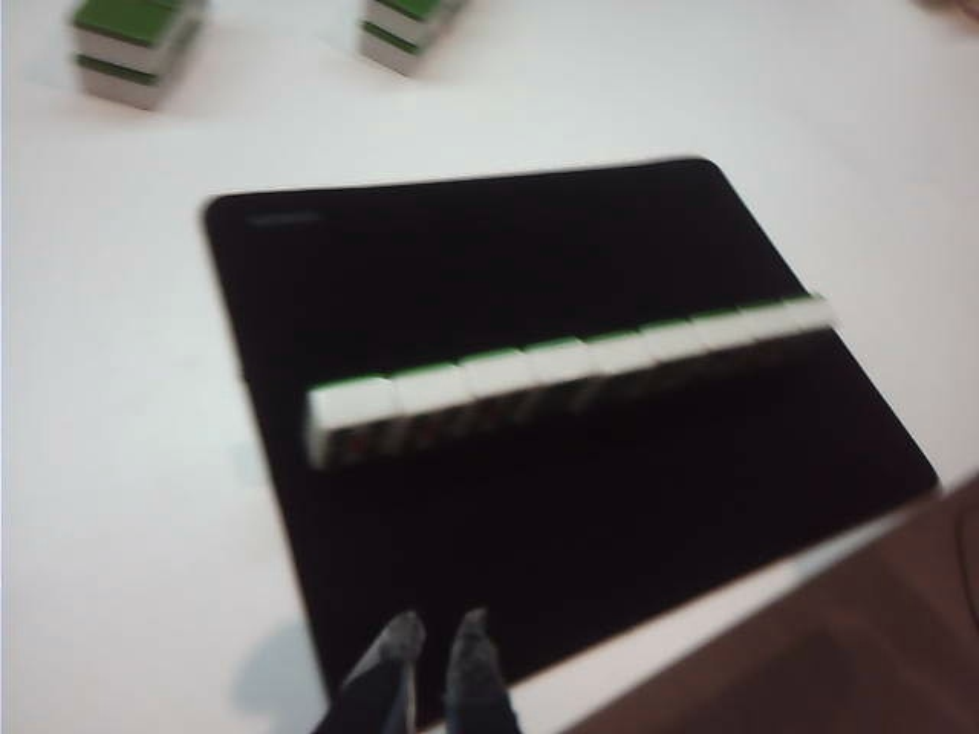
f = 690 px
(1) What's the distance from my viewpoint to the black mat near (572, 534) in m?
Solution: 0.329
